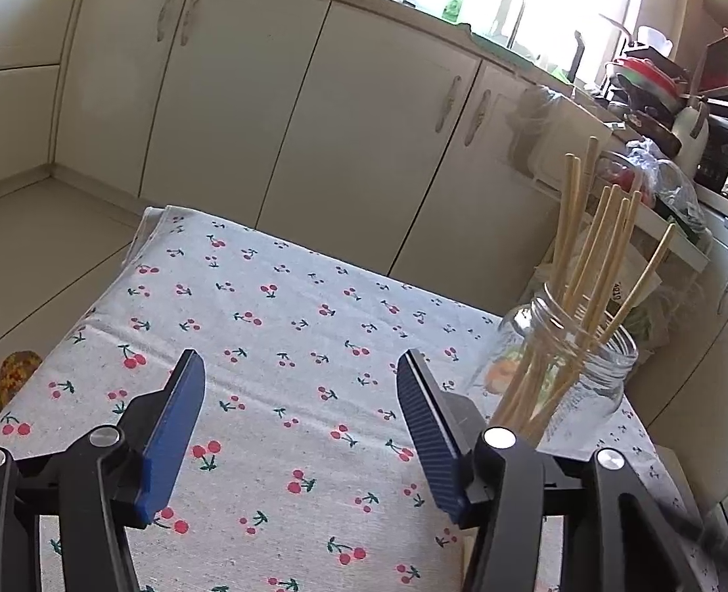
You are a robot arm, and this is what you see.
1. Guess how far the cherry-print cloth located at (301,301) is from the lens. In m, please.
Roughly 0.309 meters from the viewpoint.
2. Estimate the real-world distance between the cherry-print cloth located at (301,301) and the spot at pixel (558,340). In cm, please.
Roughly 19.5 centimeters.
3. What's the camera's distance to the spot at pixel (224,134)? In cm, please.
91.9 centimeters or so.
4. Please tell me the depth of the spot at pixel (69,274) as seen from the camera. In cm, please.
76.1 centimeters.
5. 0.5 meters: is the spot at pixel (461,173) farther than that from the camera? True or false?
True
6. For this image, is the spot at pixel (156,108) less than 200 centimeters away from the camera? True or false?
True
